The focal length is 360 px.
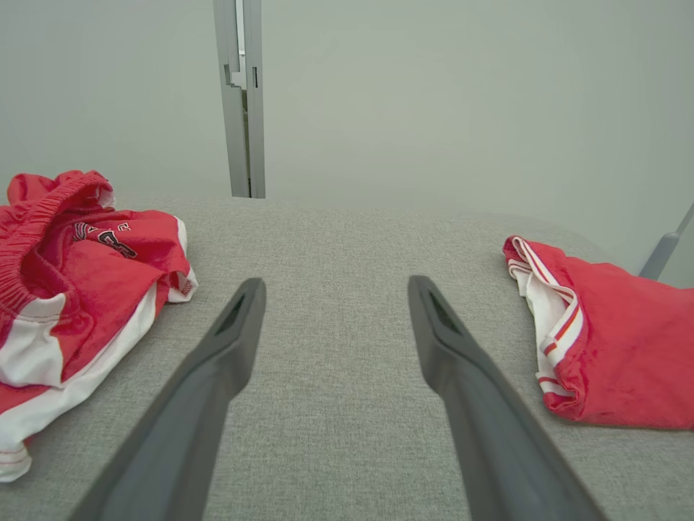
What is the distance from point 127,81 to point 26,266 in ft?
2.006

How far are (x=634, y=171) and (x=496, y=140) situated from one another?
318 mm

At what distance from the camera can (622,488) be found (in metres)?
0.199

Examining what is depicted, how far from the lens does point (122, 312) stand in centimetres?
21.7

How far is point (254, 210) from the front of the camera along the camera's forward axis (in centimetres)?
43.6

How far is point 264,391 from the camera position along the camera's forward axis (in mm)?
218

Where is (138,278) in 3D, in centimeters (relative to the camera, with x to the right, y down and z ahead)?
(-14.2, 1.2, 23.4)

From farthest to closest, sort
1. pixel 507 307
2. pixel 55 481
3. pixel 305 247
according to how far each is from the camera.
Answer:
pixel 305 247 → pixel 507 307 → pixel 55 481

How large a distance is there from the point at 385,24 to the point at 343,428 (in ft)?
2.186

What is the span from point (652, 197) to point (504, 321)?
0.778 meters

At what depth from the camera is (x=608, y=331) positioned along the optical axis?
0.870 feet

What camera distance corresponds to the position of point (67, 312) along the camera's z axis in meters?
0.204

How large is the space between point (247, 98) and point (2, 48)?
0.487 metres

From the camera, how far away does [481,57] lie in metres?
0.659

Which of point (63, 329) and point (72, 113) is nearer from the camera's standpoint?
point (63, 329)

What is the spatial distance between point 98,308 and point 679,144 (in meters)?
1.035

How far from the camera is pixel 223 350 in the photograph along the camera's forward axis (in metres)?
0.079

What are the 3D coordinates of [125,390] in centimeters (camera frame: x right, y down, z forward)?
(-13.4, 7.9, 20.6)

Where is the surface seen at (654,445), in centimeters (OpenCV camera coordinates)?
(18.8, 11.3, 22.3)

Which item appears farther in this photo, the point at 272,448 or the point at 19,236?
the point at 19,236

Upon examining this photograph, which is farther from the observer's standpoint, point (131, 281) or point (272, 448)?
point (131, 281)

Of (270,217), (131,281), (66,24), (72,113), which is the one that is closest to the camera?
(131,281)

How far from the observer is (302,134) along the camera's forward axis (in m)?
0.722
